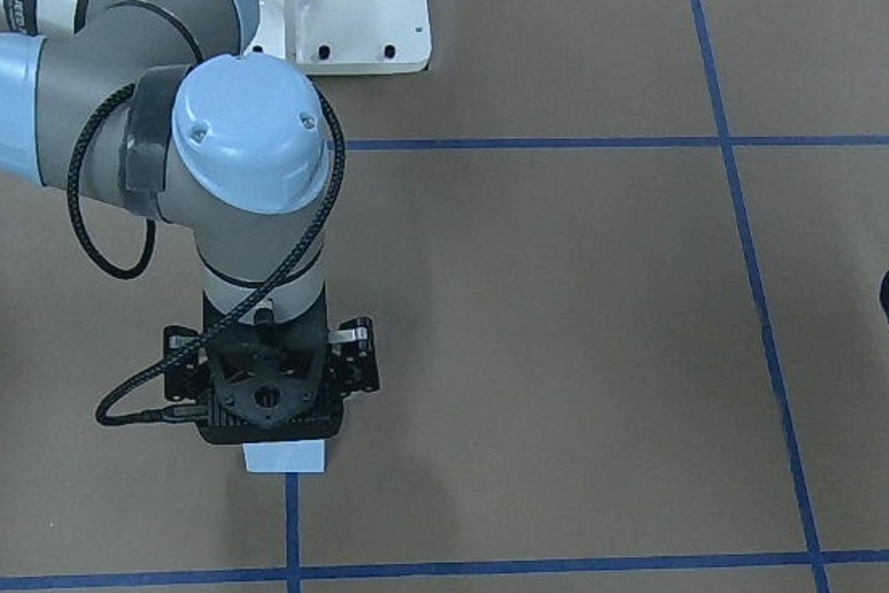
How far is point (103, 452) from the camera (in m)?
0.871
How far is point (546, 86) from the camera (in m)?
1.038
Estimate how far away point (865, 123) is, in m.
1.042
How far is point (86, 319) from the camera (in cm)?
91.7
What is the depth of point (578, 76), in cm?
104.9
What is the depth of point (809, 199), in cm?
100.6
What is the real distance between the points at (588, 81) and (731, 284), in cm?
24.3
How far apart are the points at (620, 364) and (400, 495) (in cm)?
22.1
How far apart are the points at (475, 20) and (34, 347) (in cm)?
52.6
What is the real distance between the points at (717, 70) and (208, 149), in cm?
69.3
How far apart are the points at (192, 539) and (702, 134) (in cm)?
59.5
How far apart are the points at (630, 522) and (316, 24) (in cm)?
54.5
